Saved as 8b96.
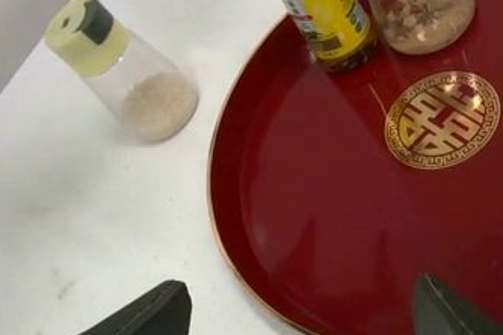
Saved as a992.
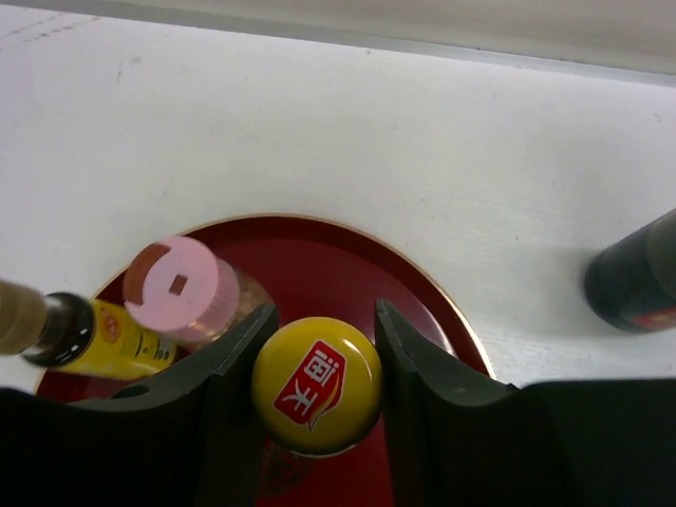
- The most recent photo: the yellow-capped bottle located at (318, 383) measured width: 0.030 metres
